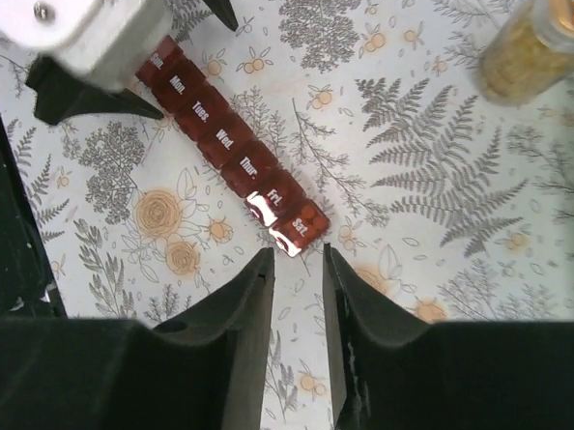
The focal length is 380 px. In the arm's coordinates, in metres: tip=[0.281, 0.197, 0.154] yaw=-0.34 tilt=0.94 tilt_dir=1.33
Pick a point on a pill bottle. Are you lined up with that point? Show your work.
Pill bottle: pixel (558, 28)
Going straight down, the gripper lands at: (326, 243)
Gap right in the picture: about 0.123 m
Gap up in the picture: about 0.111 m
Picture right, in the arm's axes = (cos(yaw), sin(yaw)) = (cos(-0.34), sin(-0.34)) = (0.943, -0.333)
Picture up, in the arm's axes = (-sin(yaw), cos(yaw)) = (0.333, 0.943)
Move = gap right * picture right + gap up * picture up = 0.123 * (0.943, -0.333) + 0.111 * (0.333, 0.943) = (0.153, 0.064) m
Target = tip + move = (0.281, 0.197) + (0.153, 0.064) = (0.434, 0.261) m
Distance to move = sqrt(0.153^2 + 0.064^2) = 0.166 m
Lined up (within 0.02 m)? 0.166 >= 0.02, so no
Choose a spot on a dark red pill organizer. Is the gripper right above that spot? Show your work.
Dark red pill organizer: pixel (253, 173)
Going straight down, the gripper lands at: (326, 243)
Gap right in the picture: about -0.050 m
Gap up in the picture: about 0.051 m
Picture right, in the arm's axes = (cos(yaw), sin(yaw)) = (cos(-0.34), sin(-0.34)) = (0.943, -0.333)
Picture up, in the arm's axes = (-sin(yaw), cos(yaw)) = (0.333, 0.943)
Move = gap right * picture right + gap up * picture up = -0.050 * (0.943, -0.333) + 0.051 * (0.333, 0.943) = (-0.030, 0.065) m
Target = tip + move = (0.281, 0.197) + (-0.030, 0.065) = (0.251, 0.262) m
Distance to move = sqrt((-0.030)^2 + 0.065^2) = 0.072 m
Lined up (within 0.02 m)? 0.072 >= 0.02, so no
